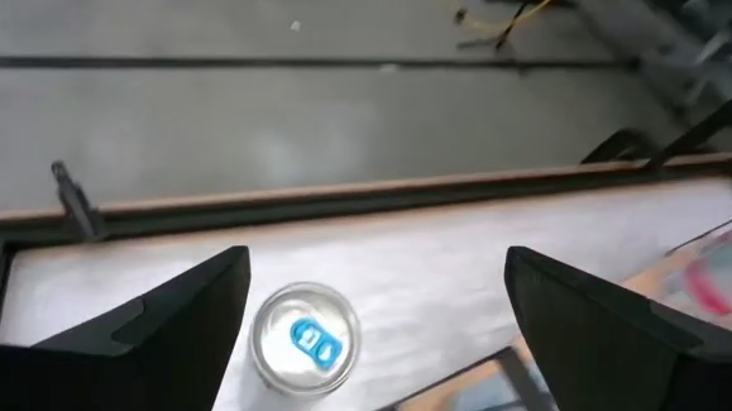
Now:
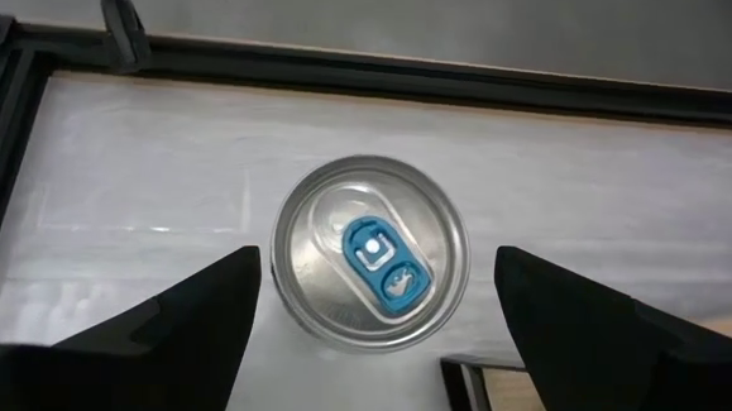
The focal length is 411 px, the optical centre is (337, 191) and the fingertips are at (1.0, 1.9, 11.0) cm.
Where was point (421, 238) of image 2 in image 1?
[335, 325]
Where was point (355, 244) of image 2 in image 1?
[297, 334]
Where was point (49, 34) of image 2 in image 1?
[16, 225]
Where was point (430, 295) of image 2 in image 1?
[344, 356]
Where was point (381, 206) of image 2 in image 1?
[309, 311]
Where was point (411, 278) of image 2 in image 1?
[332, 348]
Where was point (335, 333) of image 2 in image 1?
[292, 389]
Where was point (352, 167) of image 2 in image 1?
[288, 292]
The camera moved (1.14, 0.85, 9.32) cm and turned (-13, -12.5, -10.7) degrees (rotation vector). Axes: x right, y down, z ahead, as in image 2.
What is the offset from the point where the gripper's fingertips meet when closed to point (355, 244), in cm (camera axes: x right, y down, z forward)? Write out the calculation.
Match in image 1: (297, 334)
Lens distortion: small
Without the rotation = (297, 334) rotated by (13, 12.5, 10.7) degrees = (370, 234)
Parallax in x = 370 - 355 = 15 px
Pixels from centre = 370 - 337 = 33 px
Depth = (focal length · move right - pixels from centre · move ahead) / parallax = (411 · 1.14 - 33 · 9.32) / 15 = (468.54 - 307.56) / 15 = 160.98 / 15 = 10.7 cm
Right of the camera = (x - centre x) · depth / focal length = (355 - 337) · 10.7 / 411 = 0.5 cm
Down from the camera = (y - centre y) · depth / focal length = (244 - 191) · 10.7 / 411 = 1.4 cm
From the fingertips = (right, down, depth) - fingertips = (0.5, 1.4, 10.7) - (1.0, 1.9, 11.0) = (-0.5, -0.5, -0.3) cm
Between the fingers? yes
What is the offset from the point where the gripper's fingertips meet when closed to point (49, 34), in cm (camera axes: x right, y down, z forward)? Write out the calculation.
Match in image 1: (16, 225)
Lens distortion: small
Without the rotation = (16, 225) rotated by (13, 12.5, 10.7) degrees = (143, 87)
Parallax in x = 143 - 49 = 94 px
Pixels from centre = 143 - 337 = -194 px
Depth = (focal length · move right - pixels from centre · move ahead) / parallax = (411 · 1.14 - (-194) · 9.32) / 94 = (468.54 - (-1808.08)) / 94 = 2276.62 / 94 = 24.2 cm
Right of the camera ≈ -17.2 cm
Down from the camera ≈ -9.4 cm
From the fingertips = (right, down, depth) - fingertips = (-17.2, -9.4, 24.2) - (1.0, 1.9, 11.0) = (-18.2, -11.3, 13.2) cm
Between the fingers? no
